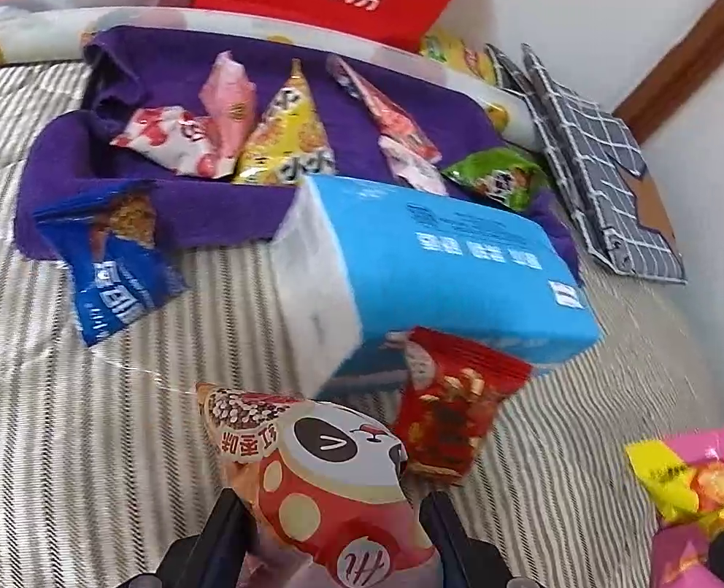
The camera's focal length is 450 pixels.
1. Now determine: the spot at [333, 432] or the spot at [622, 570], which is farther from the camera?
spot at [622, 570]
2. Say the depth of the spot at [553, 178]. (Unit: cm) A rough figure will do. Digits only.
50
3. Estimate the camera's range to the spot at [668, 378]. (Unit: cm) A rough figure will do. Digits only.
37
4. Let me know whether the spot at [250, 586] is farther from the camera than 4 centimetres. Yes or no?
Yes.
5. Is it the spot at [352, 430] or the spot at [287, 531] that's farther from the camera?
spot at [352, 430]
6. Report the point-to-point distance between the spot at [553, 178] and the spot at [333, 432]. (Unit: cm) A rough figure will do. Digits only.
49
